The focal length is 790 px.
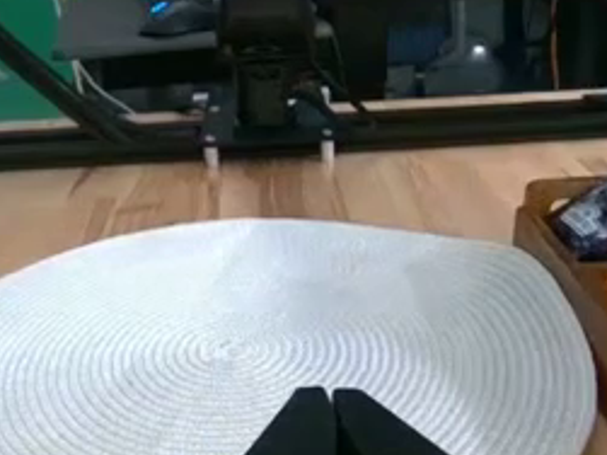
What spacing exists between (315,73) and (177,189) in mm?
173

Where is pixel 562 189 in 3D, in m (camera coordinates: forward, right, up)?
(0.480, 0.154, 0.022)

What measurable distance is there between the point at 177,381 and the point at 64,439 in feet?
0.221

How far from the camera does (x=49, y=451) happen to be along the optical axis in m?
0.352

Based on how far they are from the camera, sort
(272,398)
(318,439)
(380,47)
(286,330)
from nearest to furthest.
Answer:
(318,439) → (272,398) → (286,330) → (380,47)

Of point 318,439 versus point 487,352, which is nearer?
point 318,439

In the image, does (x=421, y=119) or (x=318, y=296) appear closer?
(x=318, y=296)

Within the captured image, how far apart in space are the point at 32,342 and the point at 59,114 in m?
0.447

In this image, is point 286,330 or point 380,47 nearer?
point 286,330

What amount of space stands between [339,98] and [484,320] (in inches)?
17.22

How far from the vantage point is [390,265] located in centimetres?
51.9

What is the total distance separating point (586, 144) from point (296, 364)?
45.3 centimetres

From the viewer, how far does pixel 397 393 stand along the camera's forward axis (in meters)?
0.387

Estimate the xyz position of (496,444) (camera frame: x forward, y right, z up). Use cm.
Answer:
(35.0, 8.7, -9.7)

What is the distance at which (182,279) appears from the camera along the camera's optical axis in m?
0.511

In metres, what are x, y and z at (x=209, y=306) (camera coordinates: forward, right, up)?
(0.478, -0.058, -0.049)

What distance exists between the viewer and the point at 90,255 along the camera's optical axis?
549mm

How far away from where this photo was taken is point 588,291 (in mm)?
399

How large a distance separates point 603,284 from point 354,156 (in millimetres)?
362

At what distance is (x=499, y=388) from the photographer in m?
0.389

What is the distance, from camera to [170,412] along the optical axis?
1.240 feet

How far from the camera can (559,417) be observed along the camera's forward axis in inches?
14.46

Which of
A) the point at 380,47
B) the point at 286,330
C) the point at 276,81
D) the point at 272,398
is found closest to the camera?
the point at 272,398
